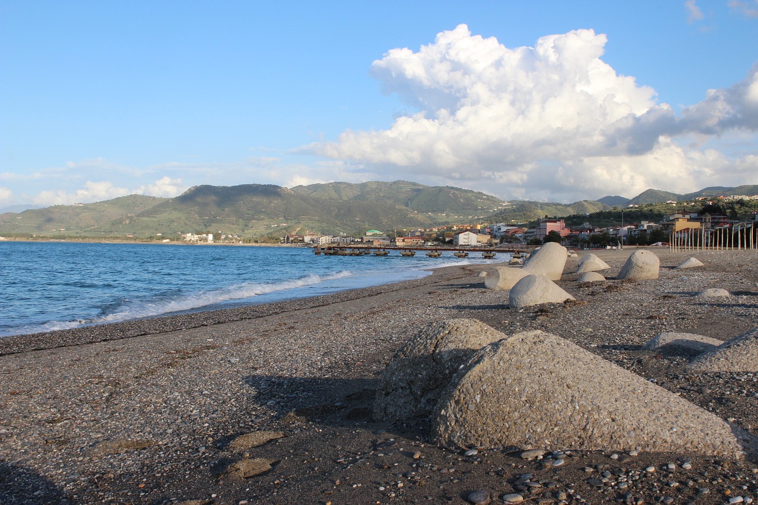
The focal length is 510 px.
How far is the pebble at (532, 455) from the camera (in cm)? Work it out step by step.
Edges: (520, 456), (545, 452)
Real size ≈ 21.5 cm
Size in the image = √((545 - 520)² + (456 - 452)²) = 25 px
Depth = focal length × real size / size in the image = 510 × 21.5 / 25 = 438.6 cm
